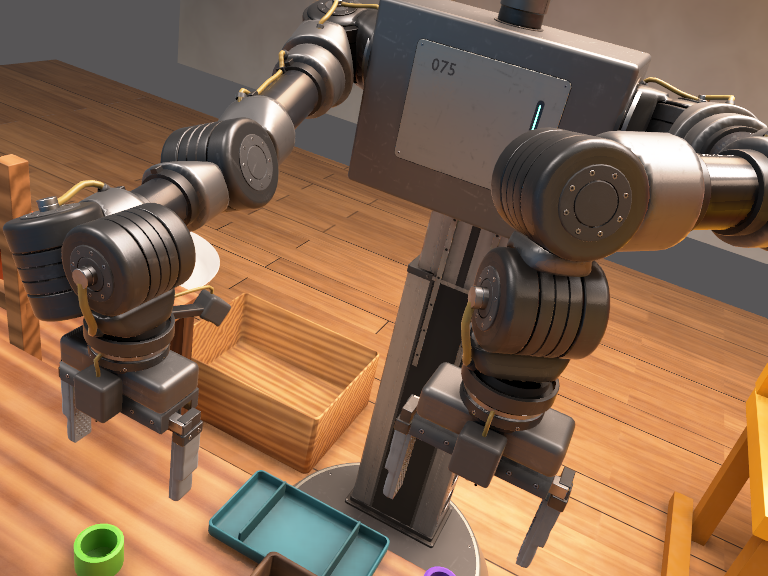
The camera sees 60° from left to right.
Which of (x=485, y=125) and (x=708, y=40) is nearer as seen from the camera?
(x=485, y=125)

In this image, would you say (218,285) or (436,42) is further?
(218,285)

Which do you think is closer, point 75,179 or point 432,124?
point 432,124

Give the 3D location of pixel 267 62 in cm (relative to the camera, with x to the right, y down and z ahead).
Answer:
(-93.9, -181.7, 531.2)

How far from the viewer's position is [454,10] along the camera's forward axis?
0.902 meters

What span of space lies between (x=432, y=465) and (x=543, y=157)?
1127mm

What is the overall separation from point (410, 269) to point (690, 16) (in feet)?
11.873

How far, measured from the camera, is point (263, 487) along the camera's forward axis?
2.588ft

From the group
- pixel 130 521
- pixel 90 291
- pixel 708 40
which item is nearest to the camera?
pixel 90 291

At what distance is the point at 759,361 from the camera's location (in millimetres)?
3128

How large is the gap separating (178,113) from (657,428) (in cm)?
363.2

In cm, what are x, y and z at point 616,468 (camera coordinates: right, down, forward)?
(79.6, 61.8, 225.8)

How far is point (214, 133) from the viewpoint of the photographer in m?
0.687

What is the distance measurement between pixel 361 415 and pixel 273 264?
3.380 feet

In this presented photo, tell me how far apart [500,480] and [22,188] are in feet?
5.203

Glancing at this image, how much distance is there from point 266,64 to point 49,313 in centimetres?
518.1

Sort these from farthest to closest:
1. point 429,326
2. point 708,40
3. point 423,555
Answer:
1. point 708,40
2. point 423,555
3. point 429,326

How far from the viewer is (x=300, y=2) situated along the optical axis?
16.397ft

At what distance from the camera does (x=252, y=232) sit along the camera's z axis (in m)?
3.230

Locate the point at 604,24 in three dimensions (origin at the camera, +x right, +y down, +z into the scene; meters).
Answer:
(1.397, -1.669, 4.176)

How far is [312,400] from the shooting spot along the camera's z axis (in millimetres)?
2235

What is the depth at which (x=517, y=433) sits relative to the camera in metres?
0.467

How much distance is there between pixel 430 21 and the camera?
87.3 centimetres
